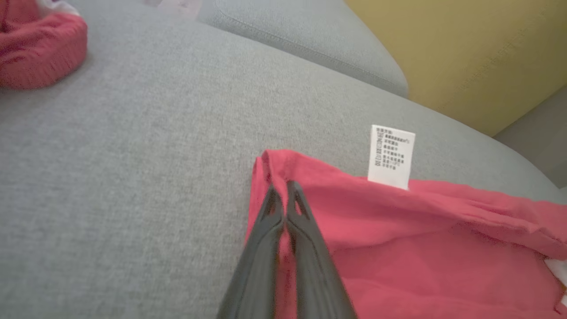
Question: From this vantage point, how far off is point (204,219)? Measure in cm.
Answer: 10.8 centimetres

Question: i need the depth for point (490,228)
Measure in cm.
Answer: 16.2 centimetres

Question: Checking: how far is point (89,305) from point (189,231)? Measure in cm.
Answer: 4.4 centimetres

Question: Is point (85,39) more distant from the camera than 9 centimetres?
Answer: yep

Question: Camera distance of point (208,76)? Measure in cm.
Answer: 18.1 centimetres

